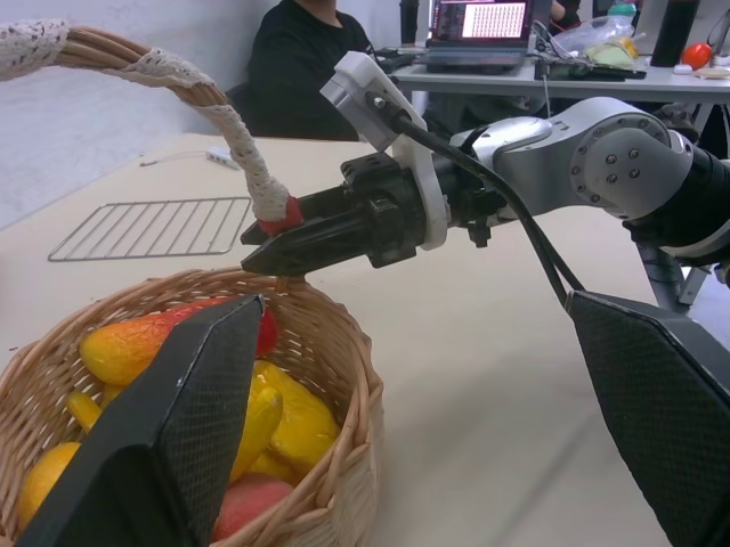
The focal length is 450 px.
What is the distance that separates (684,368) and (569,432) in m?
0.277

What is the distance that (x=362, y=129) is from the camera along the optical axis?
0.734ft

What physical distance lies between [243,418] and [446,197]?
19.6 centimetres

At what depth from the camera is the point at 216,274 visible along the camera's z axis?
30.8 cm

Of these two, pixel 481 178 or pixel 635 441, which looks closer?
pixel 635 441

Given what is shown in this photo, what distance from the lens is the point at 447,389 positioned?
344 mm

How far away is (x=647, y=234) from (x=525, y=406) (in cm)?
14.4

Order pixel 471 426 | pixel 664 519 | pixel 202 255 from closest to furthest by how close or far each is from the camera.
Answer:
pixel 664 519
pixel 471 426
pixel 202 255

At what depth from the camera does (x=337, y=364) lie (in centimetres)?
27.9

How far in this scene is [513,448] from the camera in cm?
30.0

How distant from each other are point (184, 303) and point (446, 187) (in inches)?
7.47

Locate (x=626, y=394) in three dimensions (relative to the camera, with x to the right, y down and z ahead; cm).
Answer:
(4.9, 2.2, 8.3)

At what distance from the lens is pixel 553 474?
11.19 inches

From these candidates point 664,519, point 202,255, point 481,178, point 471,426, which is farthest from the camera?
point 202,255

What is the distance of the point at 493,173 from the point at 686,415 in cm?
17.4

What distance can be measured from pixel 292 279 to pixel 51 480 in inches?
6.33

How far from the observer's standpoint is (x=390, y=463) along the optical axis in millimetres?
292

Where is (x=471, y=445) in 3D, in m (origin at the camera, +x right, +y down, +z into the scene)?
(0.072, 0.113, 0.303)

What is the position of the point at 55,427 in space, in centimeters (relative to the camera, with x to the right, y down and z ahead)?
(-17.4, 8.6, 25.3)

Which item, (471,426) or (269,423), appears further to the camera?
(471,426)

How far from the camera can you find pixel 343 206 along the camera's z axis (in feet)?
0.843

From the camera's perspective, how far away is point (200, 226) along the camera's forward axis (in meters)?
0.595
